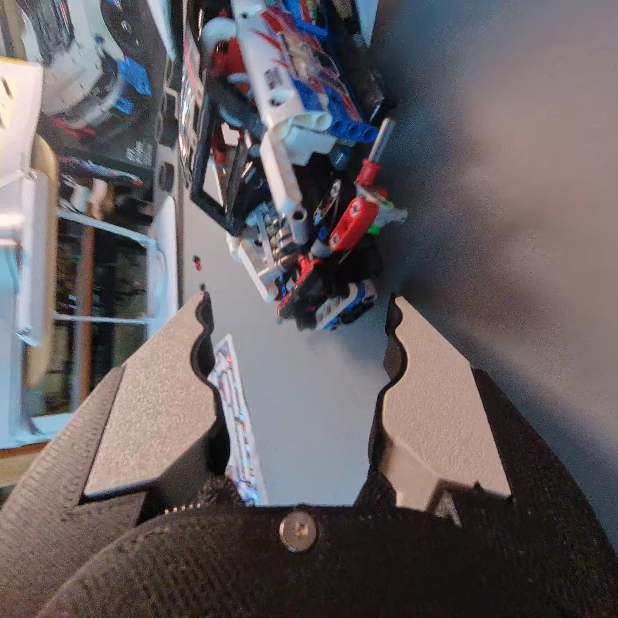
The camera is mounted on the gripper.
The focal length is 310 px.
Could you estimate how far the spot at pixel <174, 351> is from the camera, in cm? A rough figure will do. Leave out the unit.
9

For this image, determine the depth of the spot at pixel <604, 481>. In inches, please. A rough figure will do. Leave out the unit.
4

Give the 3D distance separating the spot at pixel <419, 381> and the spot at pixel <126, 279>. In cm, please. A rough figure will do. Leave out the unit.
196

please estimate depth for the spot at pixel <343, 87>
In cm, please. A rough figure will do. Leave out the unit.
13

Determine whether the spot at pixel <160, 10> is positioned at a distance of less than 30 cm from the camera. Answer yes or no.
yes

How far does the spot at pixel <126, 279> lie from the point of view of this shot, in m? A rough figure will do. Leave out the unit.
1.72

